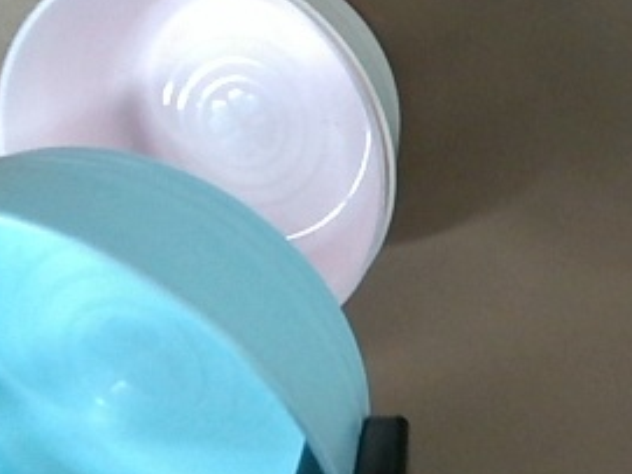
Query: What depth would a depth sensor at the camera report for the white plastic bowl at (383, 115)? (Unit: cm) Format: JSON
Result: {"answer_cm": 23.9}
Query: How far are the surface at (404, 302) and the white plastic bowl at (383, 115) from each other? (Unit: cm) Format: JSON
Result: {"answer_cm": 9.9}
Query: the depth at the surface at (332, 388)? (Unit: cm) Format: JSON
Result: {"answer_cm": 14.5}
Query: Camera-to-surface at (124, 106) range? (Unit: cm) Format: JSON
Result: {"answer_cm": 29.0}
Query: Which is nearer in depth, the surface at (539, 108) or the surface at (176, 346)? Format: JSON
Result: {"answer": "surface at (176, 346)"}
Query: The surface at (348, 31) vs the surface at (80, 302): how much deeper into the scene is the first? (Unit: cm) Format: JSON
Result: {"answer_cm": 5.9}
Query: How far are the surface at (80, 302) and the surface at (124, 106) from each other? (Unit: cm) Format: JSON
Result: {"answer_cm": 11.9}
